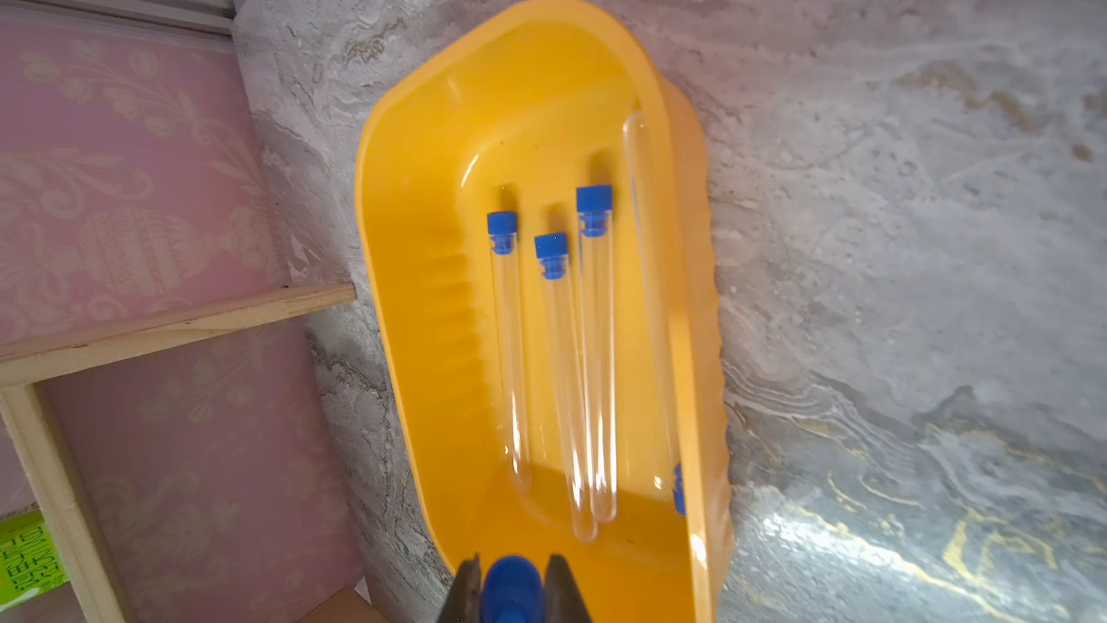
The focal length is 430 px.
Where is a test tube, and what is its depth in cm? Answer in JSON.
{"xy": [551, 244], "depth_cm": 20.7}
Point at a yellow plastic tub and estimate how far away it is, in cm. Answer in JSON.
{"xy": [495, 129], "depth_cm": 21.6}
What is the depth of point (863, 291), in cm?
14.5
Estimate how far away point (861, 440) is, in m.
0.156
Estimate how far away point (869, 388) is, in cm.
15.0
